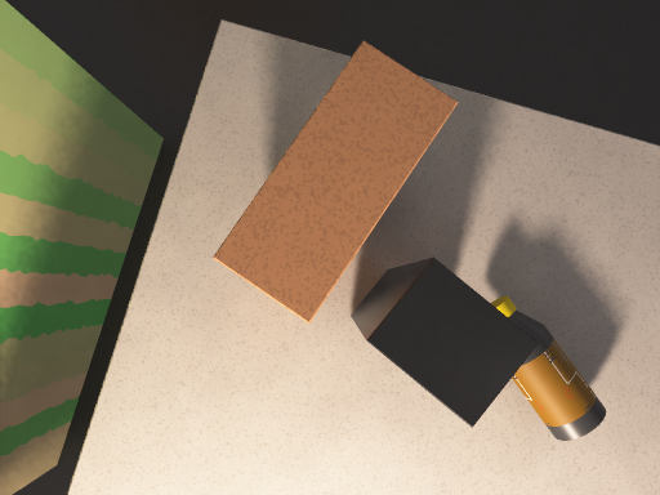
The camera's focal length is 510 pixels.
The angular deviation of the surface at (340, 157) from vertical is 90°.
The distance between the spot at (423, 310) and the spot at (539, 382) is 23.1 cm.
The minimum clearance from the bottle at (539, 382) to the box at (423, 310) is 2.7 cm.
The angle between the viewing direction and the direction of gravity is 4°.
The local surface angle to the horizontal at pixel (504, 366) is 0°.
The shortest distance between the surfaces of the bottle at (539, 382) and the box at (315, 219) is 12.9 cm.
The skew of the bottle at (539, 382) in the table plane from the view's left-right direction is 55°.
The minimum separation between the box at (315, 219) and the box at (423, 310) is 3.1 cm.
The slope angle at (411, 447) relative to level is 0°.
